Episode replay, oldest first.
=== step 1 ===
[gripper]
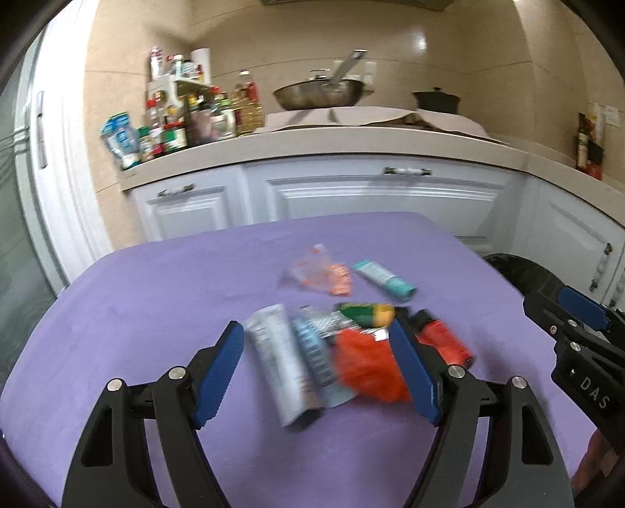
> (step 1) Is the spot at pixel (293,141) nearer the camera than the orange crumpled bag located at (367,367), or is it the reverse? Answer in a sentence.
Of the spot at pixel (293,141) and the orange crumpled bag located at (367,367), the one in front from the camera's view is the orange crumpled bag located at (367,367).
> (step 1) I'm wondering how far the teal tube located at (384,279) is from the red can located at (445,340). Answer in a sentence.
The segment joining the red can located at (445,340) and the teal tube located at (384,279) has a length of 10 cm.
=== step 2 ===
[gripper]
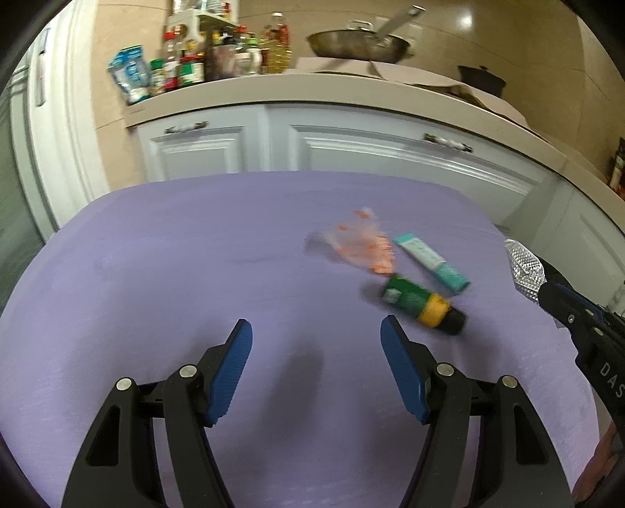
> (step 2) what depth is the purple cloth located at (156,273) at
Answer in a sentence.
The purple cloth located at (156,273) lies at roughly 19 cm from the camera.
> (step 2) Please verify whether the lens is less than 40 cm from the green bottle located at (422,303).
yes
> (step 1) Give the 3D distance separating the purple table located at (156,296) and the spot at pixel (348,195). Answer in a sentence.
The distance of the purple table located at (156,296) from the spot at pixel (348,195) is about 46 cm.
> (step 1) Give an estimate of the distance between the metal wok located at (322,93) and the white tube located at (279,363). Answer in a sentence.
The metal wok located at (322,93) and the white tube located at (279,363) sit about 71 cm from each other.
